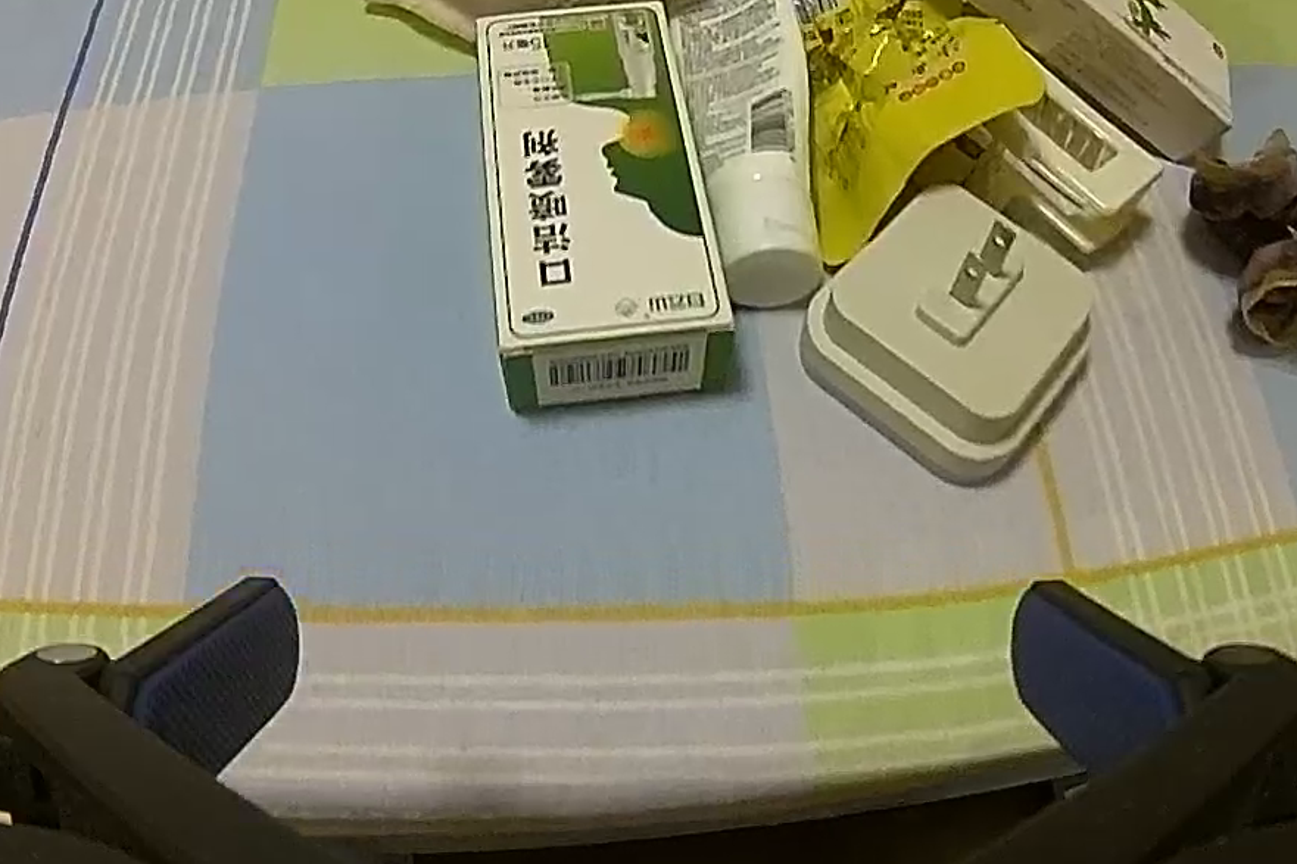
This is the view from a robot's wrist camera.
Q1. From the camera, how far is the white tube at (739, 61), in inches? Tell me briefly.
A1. The range from the camera to the white tube at (739, 61) is 12.8 in.

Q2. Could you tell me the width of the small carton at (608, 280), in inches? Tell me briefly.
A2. The small carton at (608, 280) measures 2.1 in across.

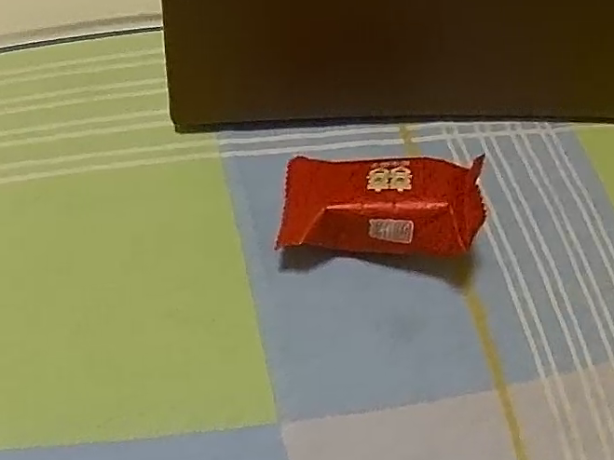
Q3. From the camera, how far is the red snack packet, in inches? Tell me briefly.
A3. The range from the camera to the red snack packet is 7.9 in.

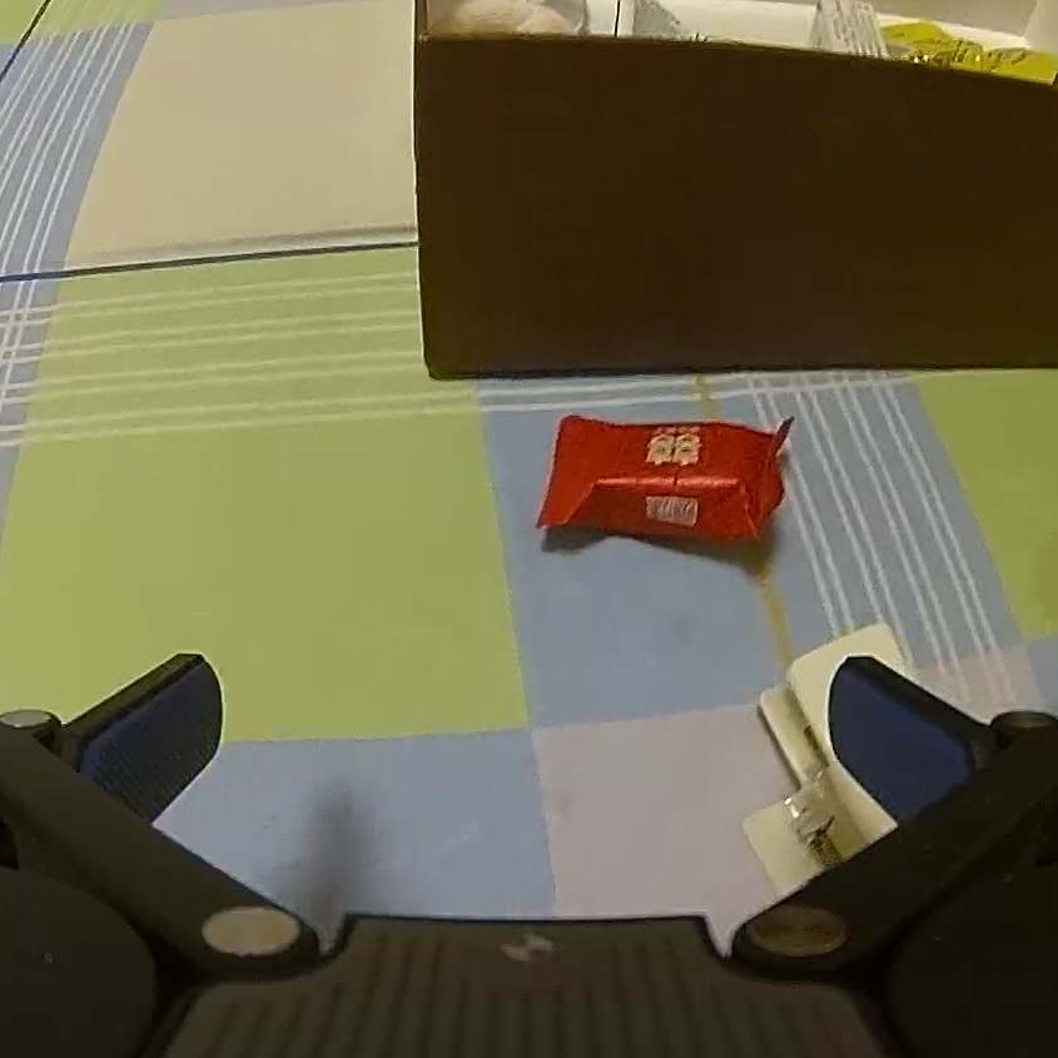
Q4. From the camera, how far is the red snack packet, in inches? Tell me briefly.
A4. The range from the camera to the red snack packet is 9.4 in.

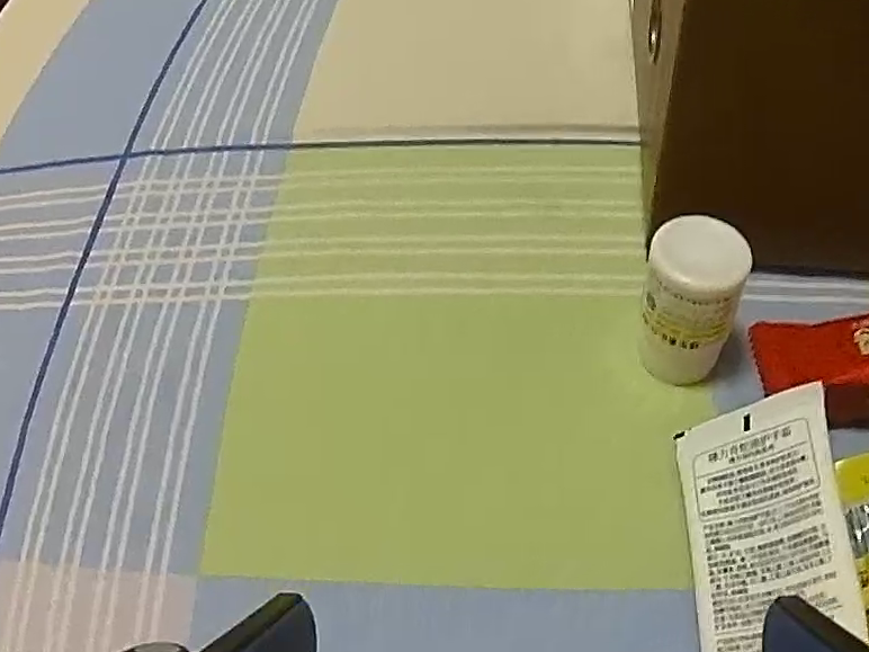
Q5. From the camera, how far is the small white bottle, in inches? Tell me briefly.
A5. The range from the camera to the small white bottle is 8.6 in.

